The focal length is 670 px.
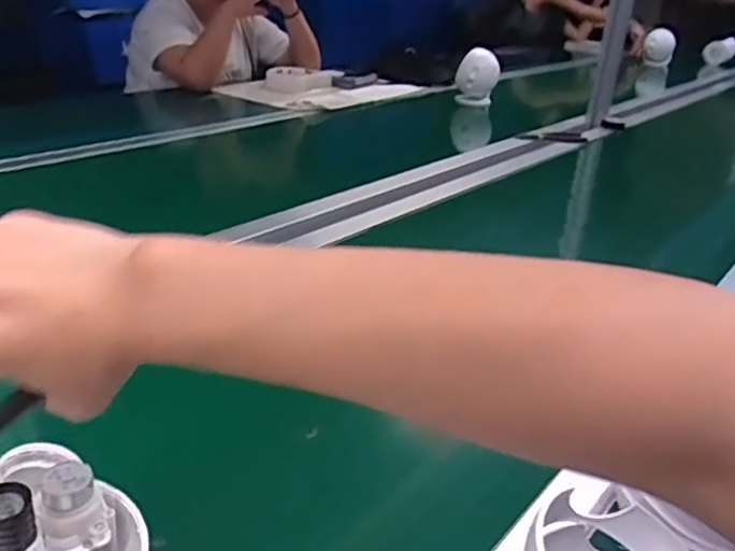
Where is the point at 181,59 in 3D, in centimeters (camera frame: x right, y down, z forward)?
(-45.1, -52.1, 162.0)

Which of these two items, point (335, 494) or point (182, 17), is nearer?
point (335, 494)

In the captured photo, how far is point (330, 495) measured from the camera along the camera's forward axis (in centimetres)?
47.6

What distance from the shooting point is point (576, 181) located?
172.4 cm

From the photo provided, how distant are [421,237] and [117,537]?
1575 millimetres

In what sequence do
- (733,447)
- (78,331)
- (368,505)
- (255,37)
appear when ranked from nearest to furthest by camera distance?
(733,447), (78,331), (368,505), (255,37)

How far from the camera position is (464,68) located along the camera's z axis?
5.821 ft

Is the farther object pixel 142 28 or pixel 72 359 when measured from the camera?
pixel 142 28

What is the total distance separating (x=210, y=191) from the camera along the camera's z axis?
6.436ft

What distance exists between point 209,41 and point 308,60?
41.9 cm

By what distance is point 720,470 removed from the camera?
17.4cm

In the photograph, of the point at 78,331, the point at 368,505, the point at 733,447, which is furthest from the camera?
the point at 368,505

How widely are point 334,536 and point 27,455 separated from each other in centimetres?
21.7

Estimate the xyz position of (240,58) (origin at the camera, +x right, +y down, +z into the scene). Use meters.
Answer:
(-0.361, -0.614, 1.900)

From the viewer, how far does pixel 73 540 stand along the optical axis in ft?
1.08

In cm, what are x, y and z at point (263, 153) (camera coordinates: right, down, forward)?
(-27.8, -32.6, 179.3)

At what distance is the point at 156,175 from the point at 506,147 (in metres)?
1.16

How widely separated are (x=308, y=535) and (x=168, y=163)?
1741 mm

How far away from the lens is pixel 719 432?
0.566ft

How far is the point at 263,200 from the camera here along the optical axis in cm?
183.1

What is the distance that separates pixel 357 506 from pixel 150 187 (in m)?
1.83

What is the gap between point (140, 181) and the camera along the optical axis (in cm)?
212.9

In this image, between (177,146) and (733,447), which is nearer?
(733,447)
